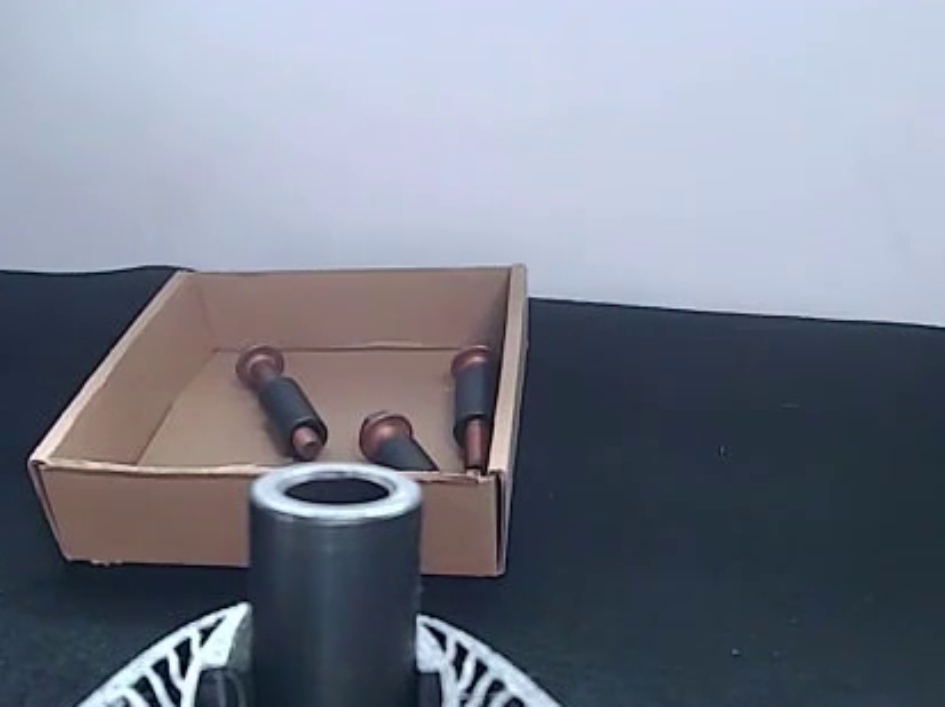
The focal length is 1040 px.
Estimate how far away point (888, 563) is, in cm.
33.3
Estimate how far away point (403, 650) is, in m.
0.122
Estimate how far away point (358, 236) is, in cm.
52.2
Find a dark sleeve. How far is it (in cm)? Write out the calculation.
Pixel: (335, 621)
Edge pixels: (252, 635), (414, 644)
Size in pixels = sqrt((414 - 252)^2 + (644 - 635)^2) = 162 px
True size ≈ 1.9 cm
Depth = focal length * true size / size in pixels = 1040 * 1.9 / 162 = 12.2 cm
